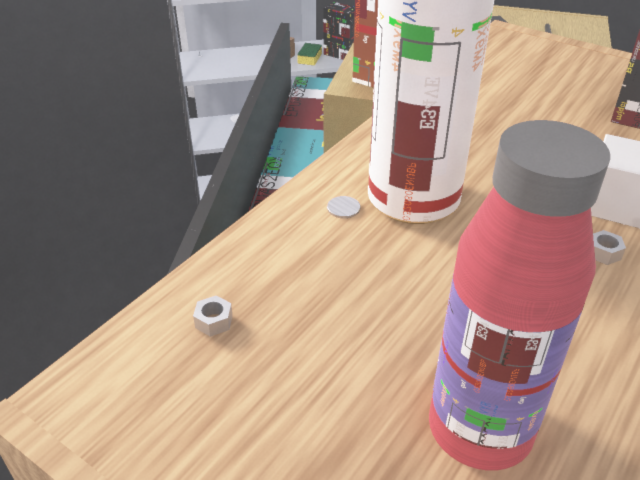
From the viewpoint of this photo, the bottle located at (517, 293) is 7.8 inches away.
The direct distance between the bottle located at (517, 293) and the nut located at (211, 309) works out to 6.4 inches.
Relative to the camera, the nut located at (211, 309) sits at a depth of 12.5 inches.
